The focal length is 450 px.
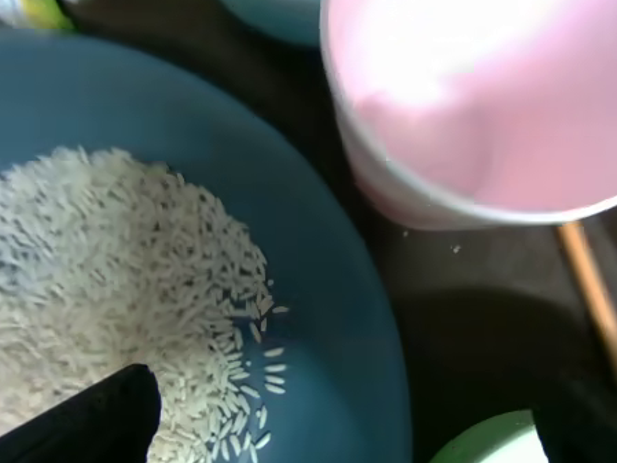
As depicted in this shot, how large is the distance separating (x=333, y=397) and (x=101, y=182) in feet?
0.34

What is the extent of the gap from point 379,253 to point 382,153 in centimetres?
8.4

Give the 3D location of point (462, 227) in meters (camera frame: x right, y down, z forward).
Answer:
(0.056, -0.001, 0.158)

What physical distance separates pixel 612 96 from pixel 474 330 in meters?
0.09

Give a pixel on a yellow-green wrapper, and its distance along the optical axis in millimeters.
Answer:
(40, 6), 167 millimeters

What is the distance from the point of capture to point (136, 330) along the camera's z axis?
150 millimetres

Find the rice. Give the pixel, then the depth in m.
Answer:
(83,301), 0.153 m

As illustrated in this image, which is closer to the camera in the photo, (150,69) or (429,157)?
(150,69)

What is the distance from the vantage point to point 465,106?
6.34 inches

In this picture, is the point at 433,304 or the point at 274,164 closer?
the point at 274,164

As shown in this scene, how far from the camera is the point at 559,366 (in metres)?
0.15

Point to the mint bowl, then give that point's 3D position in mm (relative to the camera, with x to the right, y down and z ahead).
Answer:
(506, 445), at (49, 53, 106)

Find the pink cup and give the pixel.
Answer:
(522,96)

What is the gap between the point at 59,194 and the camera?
0.514 feet

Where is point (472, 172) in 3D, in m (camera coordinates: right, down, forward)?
(0.060, -0.022, 0.159)

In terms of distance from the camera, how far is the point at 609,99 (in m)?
0.09

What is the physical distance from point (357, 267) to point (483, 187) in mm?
73

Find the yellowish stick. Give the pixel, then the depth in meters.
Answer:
[603, 315], 0.152 meters

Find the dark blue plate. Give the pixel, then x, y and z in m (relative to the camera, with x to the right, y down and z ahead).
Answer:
(313, 260), at (0.002, 0.008, 0.127)

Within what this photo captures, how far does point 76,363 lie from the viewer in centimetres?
14.9

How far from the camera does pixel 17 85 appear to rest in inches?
5.24

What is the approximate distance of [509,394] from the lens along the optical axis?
5.92 inches
